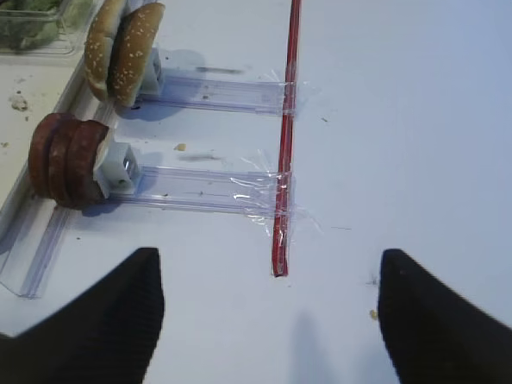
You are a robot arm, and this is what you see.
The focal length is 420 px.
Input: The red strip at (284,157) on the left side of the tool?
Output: Nope
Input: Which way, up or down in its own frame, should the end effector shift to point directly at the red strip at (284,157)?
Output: down
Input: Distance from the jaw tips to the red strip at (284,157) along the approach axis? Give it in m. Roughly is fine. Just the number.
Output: 0.24
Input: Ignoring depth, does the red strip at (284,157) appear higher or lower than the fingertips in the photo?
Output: Higher
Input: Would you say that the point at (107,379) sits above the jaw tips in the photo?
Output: Nope
